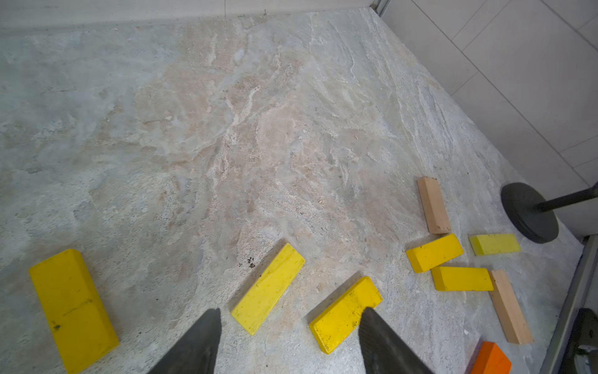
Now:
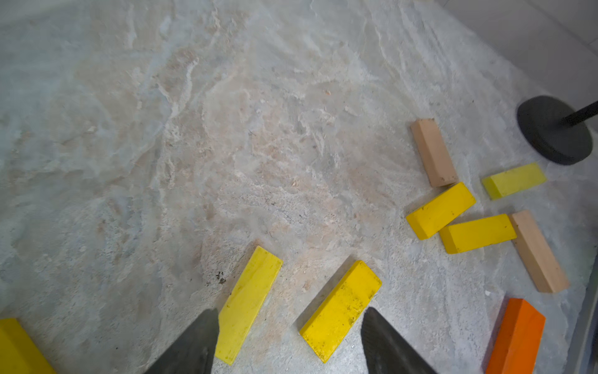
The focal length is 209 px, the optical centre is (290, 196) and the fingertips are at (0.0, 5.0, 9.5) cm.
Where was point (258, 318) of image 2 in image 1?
[277, 304]
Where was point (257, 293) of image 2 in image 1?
[282, 281]
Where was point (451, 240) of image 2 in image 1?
[441, 279]
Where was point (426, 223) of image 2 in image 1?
[422, 260]
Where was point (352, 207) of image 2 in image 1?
[363, 232]
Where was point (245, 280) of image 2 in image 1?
[273, 267]
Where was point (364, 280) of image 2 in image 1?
[369, 293]
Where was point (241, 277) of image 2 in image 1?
[270, 265]
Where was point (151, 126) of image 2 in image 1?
[215, 127]
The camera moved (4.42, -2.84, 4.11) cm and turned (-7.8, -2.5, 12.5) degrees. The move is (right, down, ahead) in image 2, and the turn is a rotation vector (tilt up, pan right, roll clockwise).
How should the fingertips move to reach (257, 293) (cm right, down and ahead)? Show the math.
Match in image 1: (282, 281)
Lens distortion: small
Without the rotation = (282, 281) rotated by (7.8, 2.5, -12.5) degrees = (306, 248)
Disparity in x = 306 - 257 = 49 px
Pixels from centre = 306 - 290 = 16 px
Depth = (focal length · move right - pixels from centre · move ahead) / disparity = (209 · 4.42 - 16 · 4.11) / 49 = (923.78 - 65.76) / 49 = 858.02 / 49 = 17.5 cm
Right of the camera ≈ -2.7 cm
Down from the camera ≈ 7.6 cm
From the fingertips = (right, down, depth) - fingertips = (-2.7, 7.6, 17.5) - (0.0, 5.0, 9.5) = (-2.7, 2.6, 8.0) cm
Would closing now pinch that exact spot? no
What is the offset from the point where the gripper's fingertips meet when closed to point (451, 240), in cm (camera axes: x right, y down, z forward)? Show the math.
Match in image 1: (441, 279)
Lens distortion: small, but non-square pixels can throw off triangulation
Depth ≈ 24.0 cm
Right of the camera ≈ 18.6 cm
Down from the camera ≈ 4.8 cm
From the fingertips = (right, down, depth) - fingertips = (18.6, 4.8, 24.0) - (0.0, 5.0, 9.5) = (18.6, -0.2, 14.5) cm
Would closing now pinch that exact spot? no
